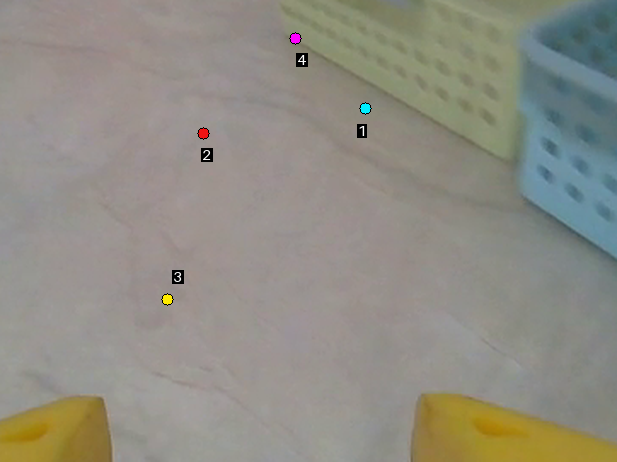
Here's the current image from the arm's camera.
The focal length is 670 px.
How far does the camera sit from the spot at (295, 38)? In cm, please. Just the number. 43.0
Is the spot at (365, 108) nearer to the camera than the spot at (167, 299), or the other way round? spot at (167, 299)
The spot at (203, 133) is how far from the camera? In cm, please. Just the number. 37.3
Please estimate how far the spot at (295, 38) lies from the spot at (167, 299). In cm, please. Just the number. 21.5
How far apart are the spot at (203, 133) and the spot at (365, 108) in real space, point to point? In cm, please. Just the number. 9.2
